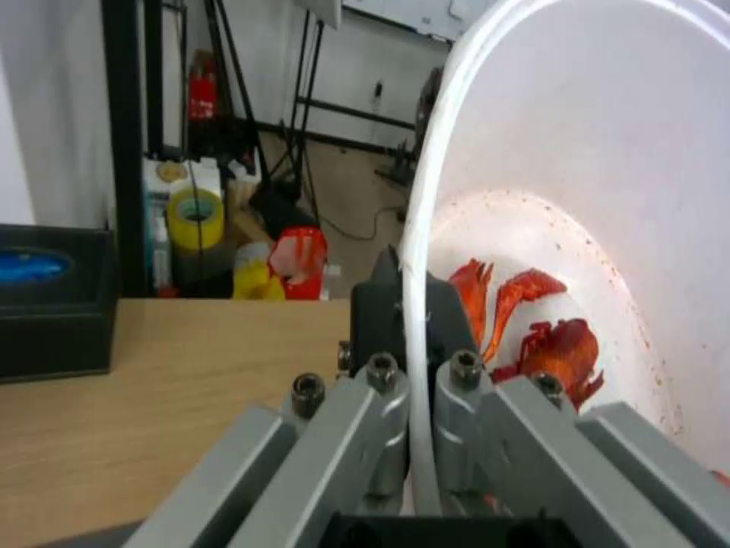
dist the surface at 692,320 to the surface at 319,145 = 301.3 centimetres
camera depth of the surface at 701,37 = 17.4 centimetres
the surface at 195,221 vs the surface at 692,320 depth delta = 65.8 centimetres
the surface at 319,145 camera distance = 305.5 centimetres
